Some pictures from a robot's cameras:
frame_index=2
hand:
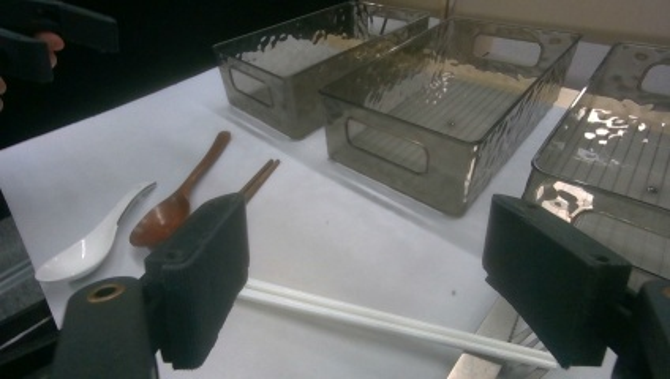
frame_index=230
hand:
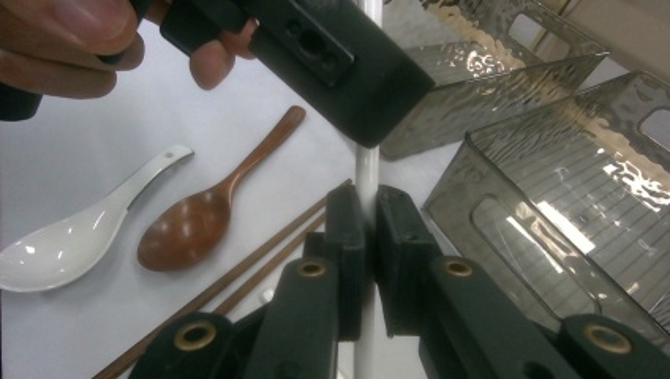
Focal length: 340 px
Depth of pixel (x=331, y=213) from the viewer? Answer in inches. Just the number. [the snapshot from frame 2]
12.0
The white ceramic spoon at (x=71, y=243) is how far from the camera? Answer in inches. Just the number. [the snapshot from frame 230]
7.7
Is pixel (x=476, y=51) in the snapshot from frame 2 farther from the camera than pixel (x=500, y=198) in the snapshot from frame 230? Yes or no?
Yes.
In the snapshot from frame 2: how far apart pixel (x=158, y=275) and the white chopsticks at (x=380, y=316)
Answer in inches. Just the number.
7.3
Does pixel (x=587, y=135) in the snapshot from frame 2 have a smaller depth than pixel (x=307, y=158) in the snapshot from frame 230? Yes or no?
No.
